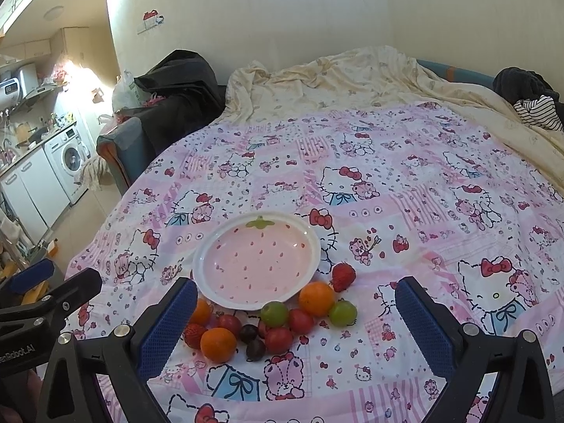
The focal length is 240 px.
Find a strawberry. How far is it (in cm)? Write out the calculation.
Pixel: (343, 274)
Edges: (332, 268), (349, 285)
Size in the image = √((349 − 332)² + (285 − 268)²) = 24 px
True size ≈ 3.2 cm
Depth = focal length × true size / size in the image = 240 × 3.2 / 24 = 32.0 cm
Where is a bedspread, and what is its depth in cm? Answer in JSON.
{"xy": [402, 191], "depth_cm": 42.6}
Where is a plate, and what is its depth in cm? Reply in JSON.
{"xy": [258, 258], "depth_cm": 38.1}
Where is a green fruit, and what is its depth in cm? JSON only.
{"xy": [274, 315], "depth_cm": 25.4}
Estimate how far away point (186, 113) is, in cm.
102.5
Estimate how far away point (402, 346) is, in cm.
21.3
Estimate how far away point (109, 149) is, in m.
0.49
